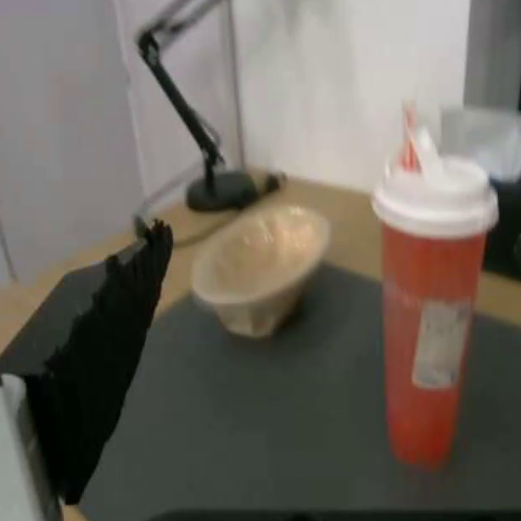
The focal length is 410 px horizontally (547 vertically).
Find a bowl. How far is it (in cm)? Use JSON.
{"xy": [253, 271], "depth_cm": 55.9}
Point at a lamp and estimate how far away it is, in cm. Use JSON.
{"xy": [221, 190], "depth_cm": 81.2}
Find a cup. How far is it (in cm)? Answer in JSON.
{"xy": [436, 211], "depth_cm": 27.4}
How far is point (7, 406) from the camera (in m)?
0.064
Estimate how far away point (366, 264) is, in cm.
62.2
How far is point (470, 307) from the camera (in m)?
0.307
